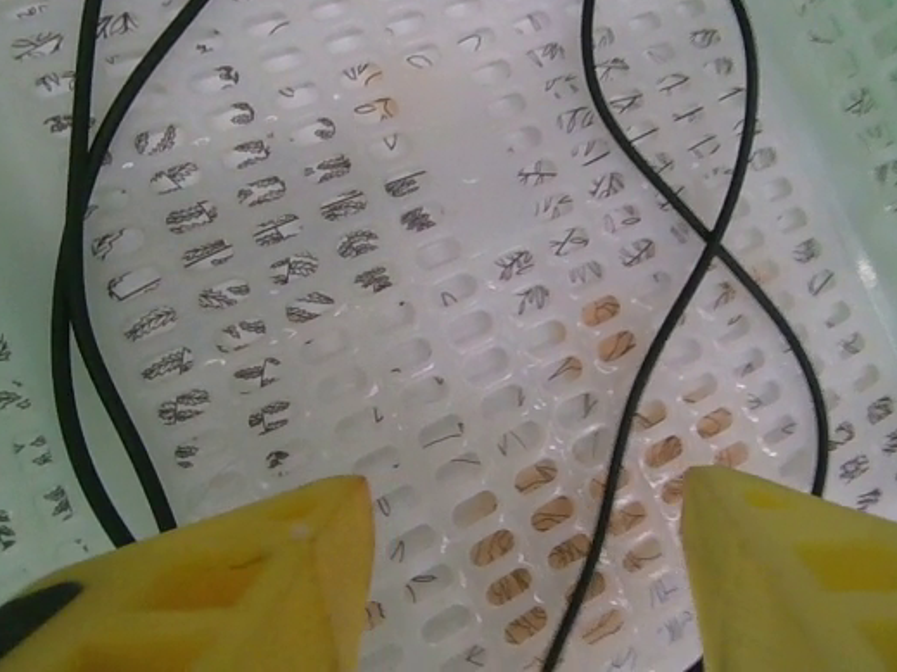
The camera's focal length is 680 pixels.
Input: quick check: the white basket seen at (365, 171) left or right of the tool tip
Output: left
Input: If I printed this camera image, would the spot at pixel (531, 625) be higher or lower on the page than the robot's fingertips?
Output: lower
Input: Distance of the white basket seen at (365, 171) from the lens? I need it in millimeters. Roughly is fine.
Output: 159 millimeters
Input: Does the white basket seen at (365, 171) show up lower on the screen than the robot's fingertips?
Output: no
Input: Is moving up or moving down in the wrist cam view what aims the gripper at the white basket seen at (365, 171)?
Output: up
